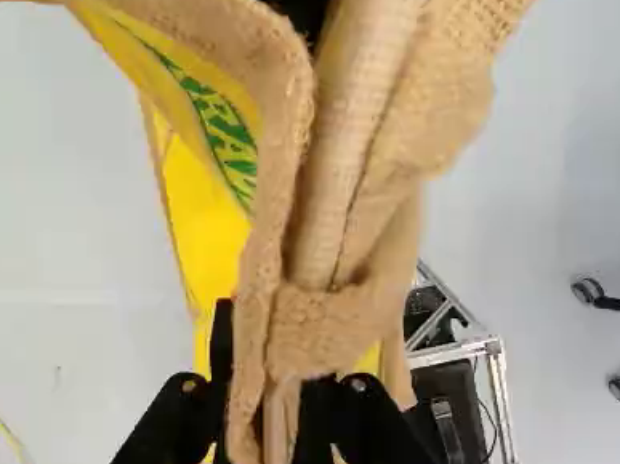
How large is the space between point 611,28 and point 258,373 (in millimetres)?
1339

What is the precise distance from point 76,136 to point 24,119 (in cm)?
15.7

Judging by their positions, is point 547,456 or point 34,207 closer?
point 34,207

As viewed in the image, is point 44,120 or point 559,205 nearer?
point 44,120

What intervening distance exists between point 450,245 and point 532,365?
1.611 ft

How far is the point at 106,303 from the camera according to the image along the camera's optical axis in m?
1.191

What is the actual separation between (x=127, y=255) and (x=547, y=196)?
1248 millimetres

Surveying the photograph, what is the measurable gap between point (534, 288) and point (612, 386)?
0.441 meters

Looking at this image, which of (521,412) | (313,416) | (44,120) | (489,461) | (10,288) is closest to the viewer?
(313,416)

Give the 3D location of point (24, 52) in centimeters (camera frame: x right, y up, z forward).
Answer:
(-79.8, 50.6, 98.1)

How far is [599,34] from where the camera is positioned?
1.050 metres

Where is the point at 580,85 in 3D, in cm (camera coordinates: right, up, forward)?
(71.2, 39.1, 108.2)

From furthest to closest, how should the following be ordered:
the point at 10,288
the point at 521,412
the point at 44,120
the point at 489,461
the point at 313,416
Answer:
the point at 521,412
the point at 10,288
the point at 44,120
the point at 489,461
the point at 313,416

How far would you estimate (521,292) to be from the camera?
1237mm

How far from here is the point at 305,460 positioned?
10.4 cm

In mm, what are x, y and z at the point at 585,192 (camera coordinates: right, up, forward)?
(768, 113, 1162)

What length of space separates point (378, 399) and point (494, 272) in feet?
3.987

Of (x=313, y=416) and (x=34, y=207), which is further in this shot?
(x=34, y=207)

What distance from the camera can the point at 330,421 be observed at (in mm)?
124

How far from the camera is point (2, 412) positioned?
4.198 feet

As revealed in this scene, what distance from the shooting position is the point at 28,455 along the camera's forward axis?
1333mm

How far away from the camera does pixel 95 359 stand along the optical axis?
48.89 inches

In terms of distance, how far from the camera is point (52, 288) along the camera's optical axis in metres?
1.169
